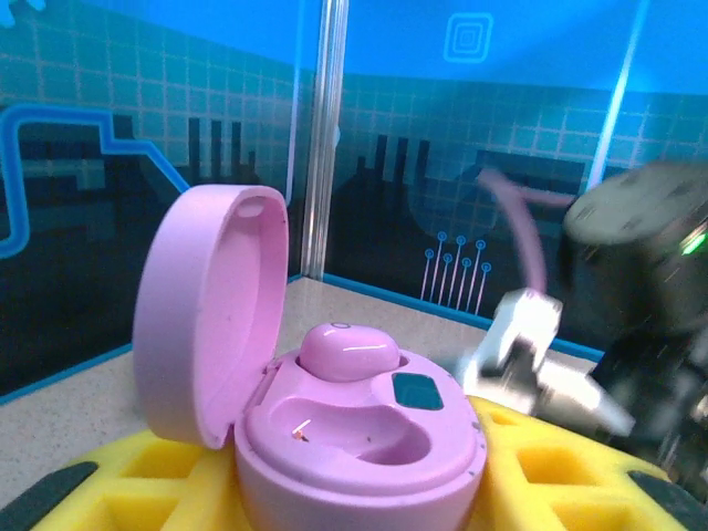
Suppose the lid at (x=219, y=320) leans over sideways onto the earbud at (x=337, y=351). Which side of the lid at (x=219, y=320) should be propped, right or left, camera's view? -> right
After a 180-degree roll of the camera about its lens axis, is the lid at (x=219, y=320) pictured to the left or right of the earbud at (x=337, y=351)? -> right
